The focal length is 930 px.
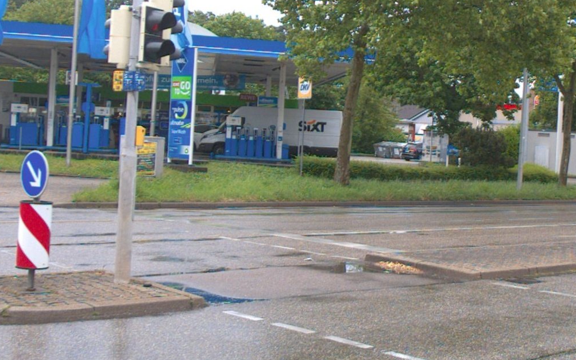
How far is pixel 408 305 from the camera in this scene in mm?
9184

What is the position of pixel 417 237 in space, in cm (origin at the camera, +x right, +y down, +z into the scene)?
(232, 98, 1651)

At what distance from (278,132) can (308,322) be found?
37958 millimetres

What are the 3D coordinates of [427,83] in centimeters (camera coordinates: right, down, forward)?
(825, -542, 5426)

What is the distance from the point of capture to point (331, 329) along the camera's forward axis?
777 cm

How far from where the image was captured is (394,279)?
1118cm

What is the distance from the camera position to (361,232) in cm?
1706

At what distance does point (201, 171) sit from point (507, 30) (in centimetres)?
1119

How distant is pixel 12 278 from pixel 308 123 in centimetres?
3697

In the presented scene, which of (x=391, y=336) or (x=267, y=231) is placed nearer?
(x=391, y=336)

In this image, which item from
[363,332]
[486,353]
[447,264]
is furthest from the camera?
[447,264]

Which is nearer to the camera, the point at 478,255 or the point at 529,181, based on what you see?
the point at 478,255

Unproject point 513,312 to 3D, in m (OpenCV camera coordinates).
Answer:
(2.21, 1.24, 9.01)

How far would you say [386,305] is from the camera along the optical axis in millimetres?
9227

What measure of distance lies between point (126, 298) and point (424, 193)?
827 inches

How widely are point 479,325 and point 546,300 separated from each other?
184 centimetres

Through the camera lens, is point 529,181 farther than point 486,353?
Yes

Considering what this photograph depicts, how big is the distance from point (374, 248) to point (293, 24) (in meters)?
15.6

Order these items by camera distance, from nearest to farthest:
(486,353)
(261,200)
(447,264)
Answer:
1. (486,353)
2. (447,264)
3. (261,200)

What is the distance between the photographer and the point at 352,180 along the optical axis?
95.5 feet

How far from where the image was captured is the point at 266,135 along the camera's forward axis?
4418 cm

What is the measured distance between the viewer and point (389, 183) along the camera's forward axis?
29942 mm

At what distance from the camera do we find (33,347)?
6909 mm
